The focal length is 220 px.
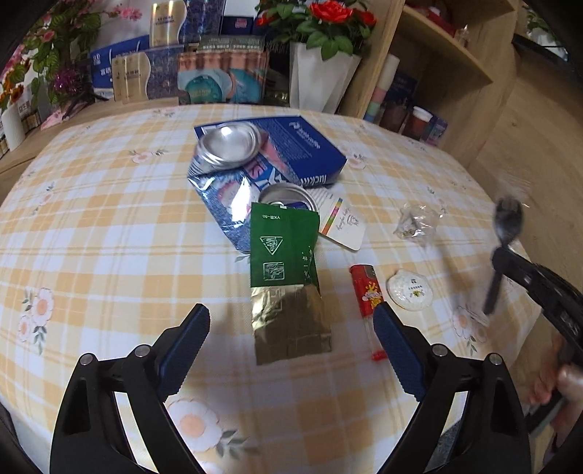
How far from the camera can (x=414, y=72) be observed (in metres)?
0.604

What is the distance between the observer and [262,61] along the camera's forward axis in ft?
1.153

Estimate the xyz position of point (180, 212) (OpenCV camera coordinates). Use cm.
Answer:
(-10.5, -2.9, 19.6)

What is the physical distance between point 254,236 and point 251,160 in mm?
75

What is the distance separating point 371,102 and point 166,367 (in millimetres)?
632

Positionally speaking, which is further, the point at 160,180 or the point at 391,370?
the point at 160,180

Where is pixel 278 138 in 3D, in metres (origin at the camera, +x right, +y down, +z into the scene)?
(-0.013, -0.121, 0.240)

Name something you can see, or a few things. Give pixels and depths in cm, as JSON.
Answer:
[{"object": "round white lid", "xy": [410, 290], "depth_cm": 17.7}, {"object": "red sachet", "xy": [366, 292], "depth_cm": 17.1}, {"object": "crushed blue can", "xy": [233, 175], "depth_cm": 17.5}, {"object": "yellow checked cloth", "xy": [109, 226], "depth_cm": 16.7}, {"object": "white card", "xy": [343, 226], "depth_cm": 20.8}, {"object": "blue box", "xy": [302, 146], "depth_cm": 23.7}]

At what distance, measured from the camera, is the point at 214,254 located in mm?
177

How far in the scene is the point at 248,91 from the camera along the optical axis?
1.304ft

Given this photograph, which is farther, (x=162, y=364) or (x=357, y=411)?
(x=357, y=411)

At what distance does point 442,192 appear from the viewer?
0.352 metres

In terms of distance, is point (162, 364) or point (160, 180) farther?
point (160, 180)

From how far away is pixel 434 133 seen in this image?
607 millimetres

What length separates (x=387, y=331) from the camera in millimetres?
92

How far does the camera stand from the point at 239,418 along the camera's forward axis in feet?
0.347

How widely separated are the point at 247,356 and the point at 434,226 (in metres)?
0.247

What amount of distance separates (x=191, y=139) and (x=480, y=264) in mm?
475
